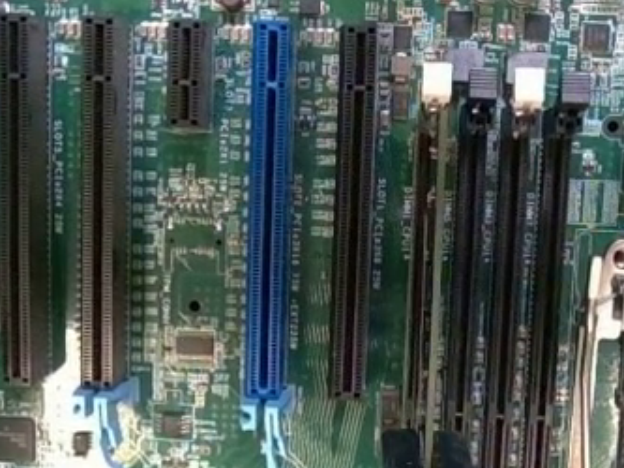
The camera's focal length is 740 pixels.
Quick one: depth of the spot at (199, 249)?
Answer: around 18.7 centimeters
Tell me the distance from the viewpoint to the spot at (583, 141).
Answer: around 17.7 centimeters
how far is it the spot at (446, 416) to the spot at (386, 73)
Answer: around 8.6 centimeters
